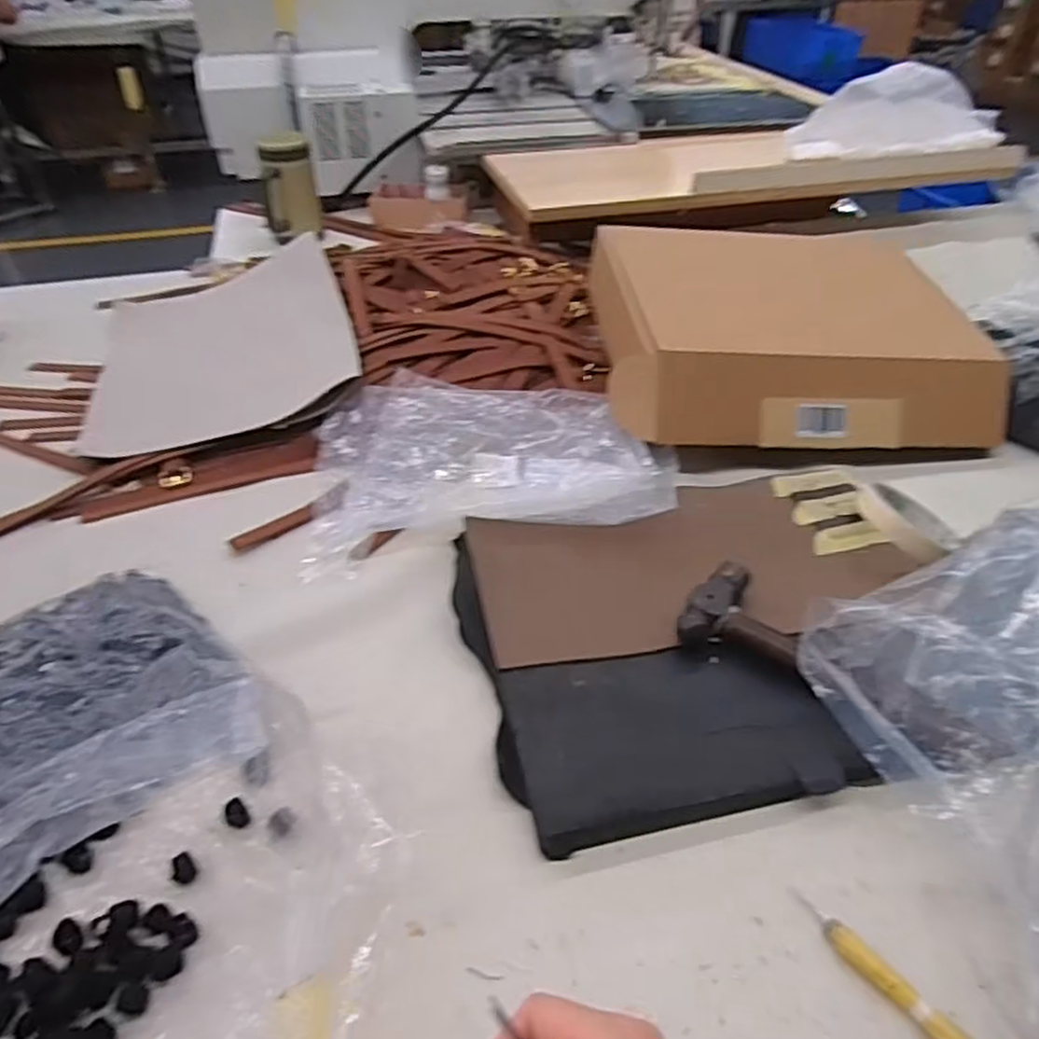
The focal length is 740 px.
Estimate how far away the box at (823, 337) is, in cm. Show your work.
Endpoints: (603, 345), (1006, 359)
Physical size ~ 42.0 cm
Apparent size = sqrt((1006 - 603)**2 + (359 - 345)**2) = 403 px
Depth = focal length * physical size / apparent size = 740 * 42.0 / 403 = 77.1 cm
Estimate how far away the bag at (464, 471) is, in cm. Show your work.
Endpoints: (315, 523), (676, 464)
Physical size ~ 32.5 cm
Apparent size = sqrt((676 - 315)**2 + (523 - 464)**2) = 366 px
Depth = focal length * physical size / apparent size = 740 * 32.5 / 366 = 65.7 cm
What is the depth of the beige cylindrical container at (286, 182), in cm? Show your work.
Endpoints: (279, 137), (295, 238)
Physical size ~ 15.9 cm
Apparent size = sqrt((295 - 279)**2 + (238 - 137)**2) = 102 px
Depth = focal length * physical size / apparent size = 740 * 15.9 / 102 = 115.4 cm
